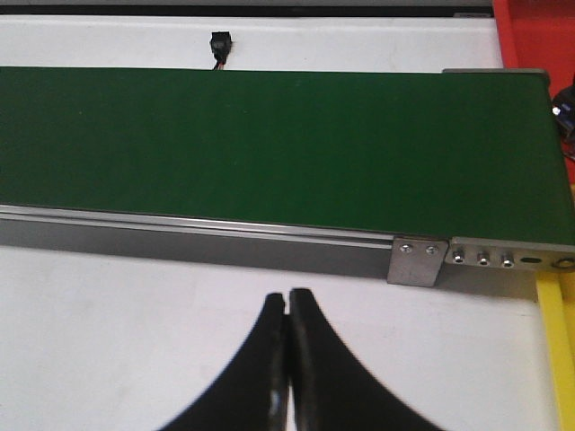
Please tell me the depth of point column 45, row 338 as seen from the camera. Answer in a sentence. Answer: I'd say 344 mm.
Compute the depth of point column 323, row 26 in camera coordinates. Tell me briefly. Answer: Roughly 511 mm.
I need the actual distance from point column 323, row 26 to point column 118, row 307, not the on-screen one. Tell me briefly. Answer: Somewhere around 372 mm.
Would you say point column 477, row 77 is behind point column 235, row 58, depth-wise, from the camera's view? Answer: no
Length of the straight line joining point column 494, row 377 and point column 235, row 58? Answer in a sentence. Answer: I get 394 mm.
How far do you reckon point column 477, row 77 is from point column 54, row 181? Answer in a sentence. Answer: My estimate is 333 mm.
